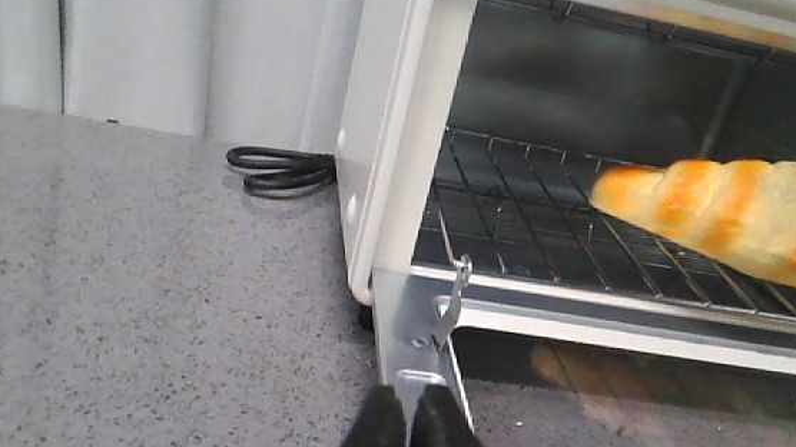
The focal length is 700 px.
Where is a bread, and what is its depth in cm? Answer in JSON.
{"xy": [740, 214], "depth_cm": 32.5}
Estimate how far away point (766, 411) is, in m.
0.367
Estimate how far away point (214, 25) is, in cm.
55.2
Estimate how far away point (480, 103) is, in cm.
49.1
